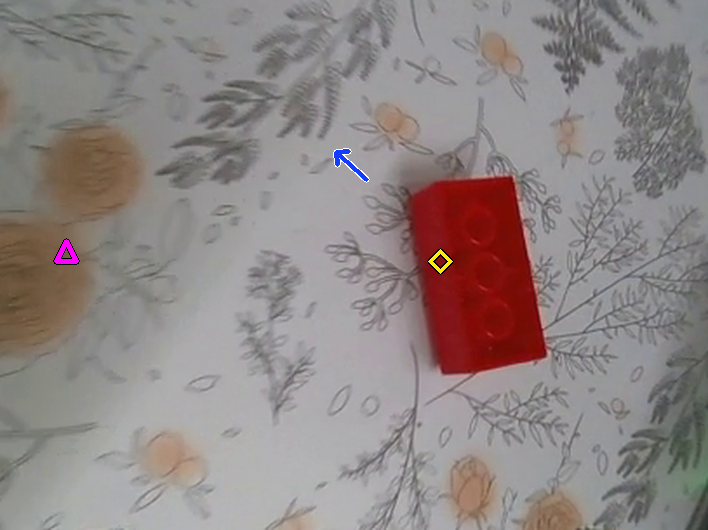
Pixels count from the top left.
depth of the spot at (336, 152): 238 mm
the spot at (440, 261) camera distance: 229 mm
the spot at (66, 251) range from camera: 199 mm
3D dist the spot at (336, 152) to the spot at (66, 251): 95 mm
